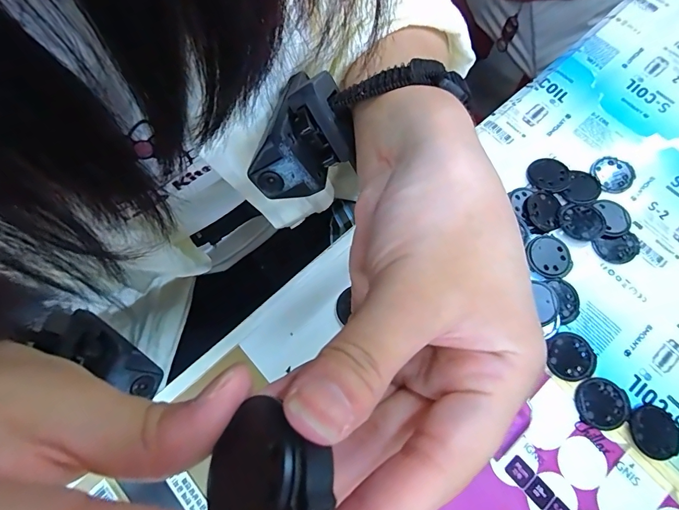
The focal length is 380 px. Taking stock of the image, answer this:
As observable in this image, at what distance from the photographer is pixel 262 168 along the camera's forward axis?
0.552 feet

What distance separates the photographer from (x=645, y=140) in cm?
28.9

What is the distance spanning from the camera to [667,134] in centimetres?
29.1

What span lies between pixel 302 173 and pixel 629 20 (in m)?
0.354

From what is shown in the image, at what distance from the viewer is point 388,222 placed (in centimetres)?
10.5

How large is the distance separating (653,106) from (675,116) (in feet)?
0.060

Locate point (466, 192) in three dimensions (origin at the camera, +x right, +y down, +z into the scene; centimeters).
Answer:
(3.5, -1.7, 10.4)

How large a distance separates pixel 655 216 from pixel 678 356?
9.9 cm

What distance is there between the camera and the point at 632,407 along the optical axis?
0.753 ft

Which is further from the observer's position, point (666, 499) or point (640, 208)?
point (640, 208)

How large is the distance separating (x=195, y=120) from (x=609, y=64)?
34.1 cm

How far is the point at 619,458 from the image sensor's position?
222 millimetres

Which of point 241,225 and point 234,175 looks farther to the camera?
point 241,225

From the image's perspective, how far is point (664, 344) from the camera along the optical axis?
0.791 feet

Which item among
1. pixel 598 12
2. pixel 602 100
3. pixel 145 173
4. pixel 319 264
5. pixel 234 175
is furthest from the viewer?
pixel 598 12

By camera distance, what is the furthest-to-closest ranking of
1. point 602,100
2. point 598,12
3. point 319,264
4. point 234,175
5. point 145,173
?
point 598,12 → point 602,100 → point 319,264 → point 234,175 → point 145,173

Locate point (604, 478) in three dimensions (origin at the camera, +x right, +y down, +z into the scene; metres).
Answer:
(0.154, 0.131, 0.219)

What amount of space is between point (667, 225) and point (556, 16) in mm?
471

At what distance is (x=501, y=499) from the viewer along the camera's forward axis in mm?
218

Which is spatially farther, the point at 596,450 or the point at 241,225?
the point at 241,225

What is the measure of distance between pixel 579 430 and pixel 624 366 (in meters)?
0.052

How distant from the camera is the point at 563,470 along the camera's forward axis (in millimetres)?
222

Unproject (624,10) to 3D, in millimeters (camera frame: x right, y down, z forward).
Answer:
(251, -216, 330)
